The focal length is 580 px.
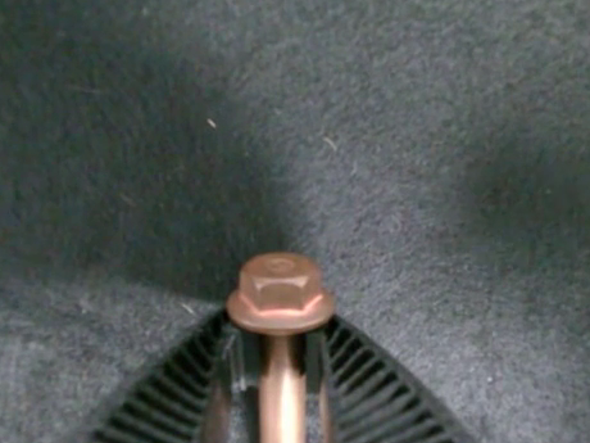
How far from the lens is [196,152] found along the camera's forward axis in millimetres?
125

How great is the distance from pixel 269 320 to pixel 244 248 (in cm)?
2.4

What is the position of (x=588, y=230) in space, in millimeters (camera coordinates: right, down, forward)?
(66, 2, 129)

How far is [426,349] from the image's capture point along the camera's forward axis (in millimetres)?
131

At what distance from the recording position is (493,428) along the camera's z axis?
133mm

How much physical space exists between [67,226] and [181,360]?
4.5cm

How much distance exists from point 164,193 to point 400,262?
0.175 ft

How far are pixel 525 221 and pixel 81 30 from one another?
0.103 m

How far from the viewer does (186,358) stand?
0.101m

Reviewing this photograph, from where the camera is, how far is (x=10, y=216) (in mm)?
128

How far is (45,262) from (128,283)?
0.018 m

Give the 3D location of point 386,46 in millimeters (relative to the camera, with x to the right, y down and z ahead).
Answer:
(19, -37, 123)

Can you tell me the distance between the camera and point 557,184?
0.127m

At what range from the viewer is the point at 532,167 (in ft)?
0.416

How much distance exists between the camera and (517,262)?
129 mm

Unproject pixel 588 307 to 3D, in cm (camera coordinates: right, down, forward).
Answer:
(6.7, 2.0, 13.1)

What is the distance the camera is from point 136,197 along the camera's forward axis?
4.96 inches

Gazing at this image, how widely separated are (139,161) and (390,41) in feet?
0.192
